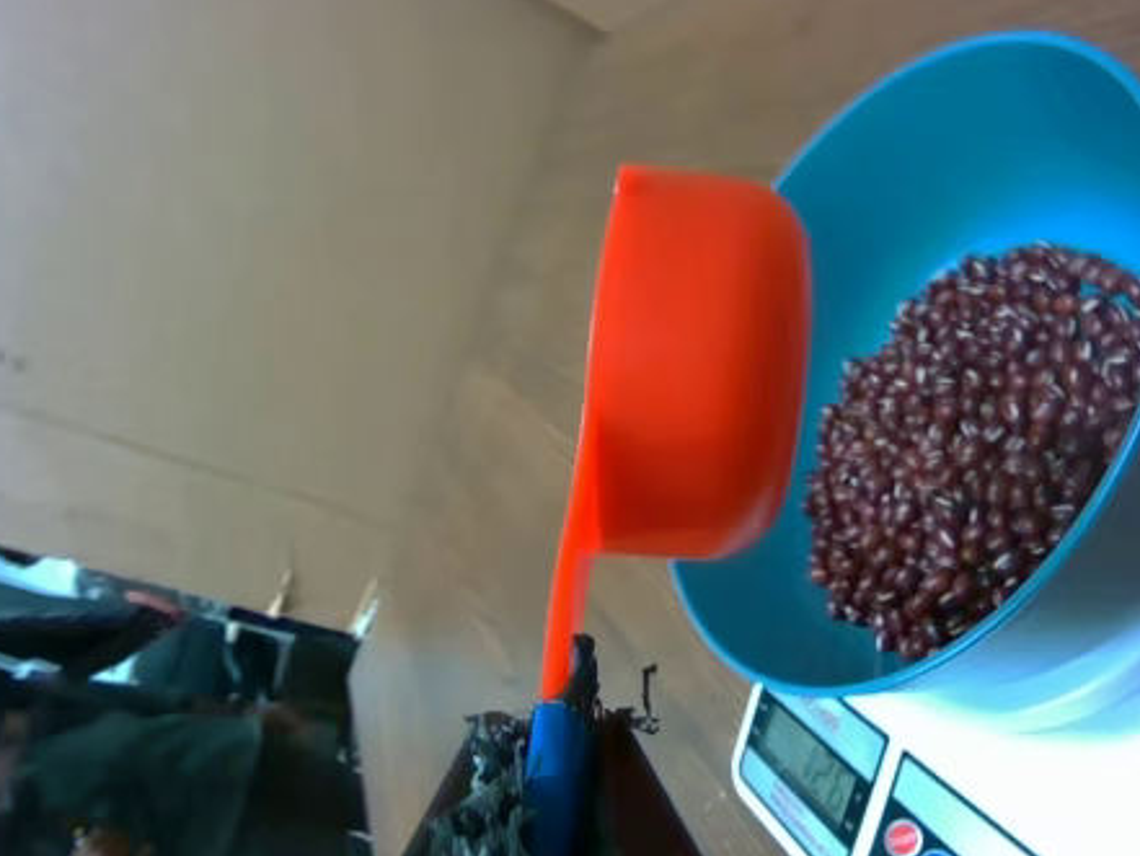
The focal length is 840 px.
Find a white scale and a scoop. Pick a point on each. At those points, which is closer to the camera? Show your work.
White scale: pixel (1012, 802), depth ≈ 22.4 cm
Scoop: pixel (696, 368), depth ≈ 11.3 cm
Compare the depths: 11.3 < 22.4
Closer to the camera: scoop
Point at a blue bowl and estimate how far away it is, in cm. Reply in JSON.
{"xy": [1006, 148], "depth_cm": 22.9}
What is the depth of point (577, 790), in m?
0.074
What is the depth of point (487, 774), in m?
0.073
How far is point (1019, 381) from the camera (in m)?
0.230
